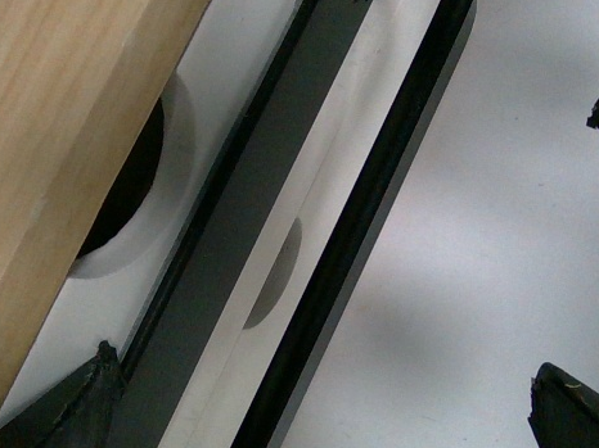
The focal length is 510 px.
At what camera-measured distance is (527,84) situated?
254 millimetres

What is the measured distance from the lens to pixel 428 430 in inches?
8.64

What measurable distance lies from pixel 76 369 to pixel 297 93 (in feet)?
0.235

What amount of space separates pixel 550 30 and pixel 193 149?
22.8cm

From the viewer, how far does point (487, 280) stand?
0.763 feet

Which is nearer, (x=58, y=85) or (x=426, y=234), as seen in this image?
(x=58, y=85)

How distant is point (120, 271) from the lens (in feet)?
0.305

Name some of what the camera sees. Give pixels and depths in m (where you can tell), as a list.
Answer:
- half-round notch (130, 193)
- table (528, 232): 0.235 m
- handle (374, 217): 0.112 m

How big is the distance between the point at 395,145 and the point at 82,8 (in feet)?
0.220

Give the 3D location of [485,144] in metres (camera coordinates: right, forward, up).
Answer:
(0.088, 0.250, 0.037)

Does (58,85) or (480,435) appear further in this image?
(480,435)

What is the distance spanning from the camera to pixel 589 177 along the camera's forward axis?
236 millimetres

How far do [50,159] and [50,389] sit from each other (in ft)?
0.126

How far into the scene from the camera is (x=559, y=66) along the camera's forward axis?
25.3cm

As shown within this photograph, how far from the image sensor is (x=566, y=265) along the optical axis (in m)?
0.228

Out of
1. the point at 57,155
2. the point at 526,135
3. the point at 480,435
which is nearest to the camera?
the point at 57,155

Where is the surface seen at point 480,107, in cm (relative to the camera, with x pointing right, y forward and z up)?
(8.7, 25.6, 5.6)

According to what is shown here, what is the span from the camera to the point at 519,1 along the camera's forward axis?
0.267 meters
